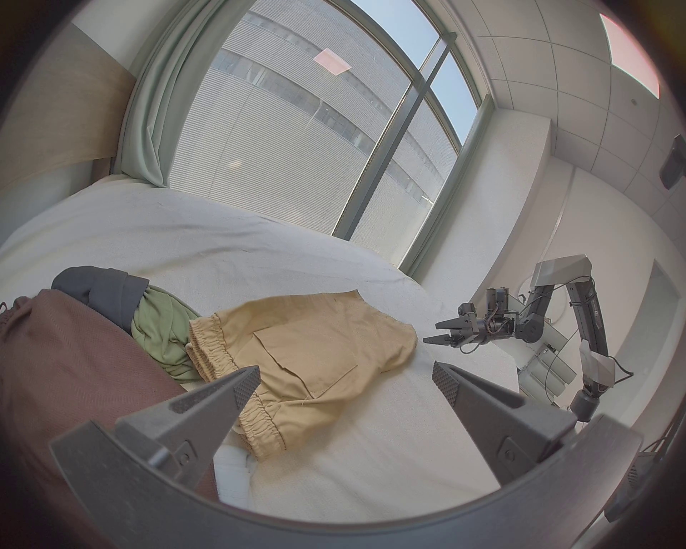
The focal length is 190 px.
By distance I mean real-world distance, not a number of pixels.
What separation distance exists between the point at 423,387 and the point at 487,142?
2.71 metres

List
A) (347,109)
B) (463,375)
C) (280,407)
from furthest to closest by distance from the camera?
1. (347,109)
2. (280,407)
3. (463,375)

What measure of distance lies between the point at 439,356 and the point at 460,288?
5.547 ft

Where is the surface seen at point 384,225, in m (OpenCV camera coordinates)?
(0.414, -0.495, 1.783)

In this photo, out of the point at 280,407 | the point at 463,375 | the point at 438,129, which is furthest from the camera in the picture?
the point at 438,129

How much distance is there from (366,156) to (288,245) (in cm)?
113.8

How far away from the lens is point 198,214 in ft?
1.83

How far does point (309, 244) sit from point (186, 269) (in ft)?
2.08

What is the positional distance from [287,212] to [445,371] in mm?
1375

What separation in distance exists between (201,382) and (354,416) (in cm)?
20.7

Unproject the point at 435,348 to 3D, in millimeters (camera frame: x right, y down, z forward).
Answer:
(289, 229, 517)

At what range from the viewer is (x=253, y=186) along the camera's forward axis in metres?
1.05

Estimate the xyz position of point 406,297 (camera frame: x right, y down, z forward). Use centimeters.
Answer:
(31.2, 10.8, 88.0)

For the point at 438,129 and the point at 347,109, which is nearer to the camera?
the point at 347,109

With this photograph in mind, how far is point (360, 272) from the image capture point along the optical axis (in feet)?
2.89

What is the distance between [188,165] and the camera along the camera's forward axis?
761 millimetres

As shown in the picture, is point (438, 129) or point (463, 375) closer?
point (463, 375)

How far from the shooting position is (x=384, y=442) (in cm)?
20.2

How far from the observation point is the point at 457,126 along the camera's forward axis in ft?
5.14

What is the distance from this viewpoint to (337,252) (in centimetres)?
101.2

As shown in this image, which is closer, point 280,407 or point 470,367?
point 280,407

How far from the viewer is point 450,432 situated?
246 mm

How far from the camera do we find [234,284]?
1.157 ft
